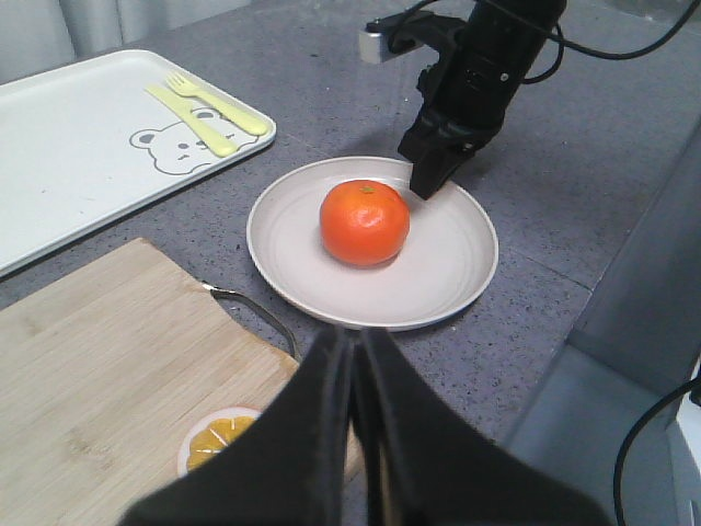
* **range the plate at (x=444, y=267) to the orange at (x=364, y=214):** 8.4 cm
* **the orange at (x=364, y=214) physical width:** 7.0 cm
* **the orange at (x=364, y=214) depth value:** 40.4 cm
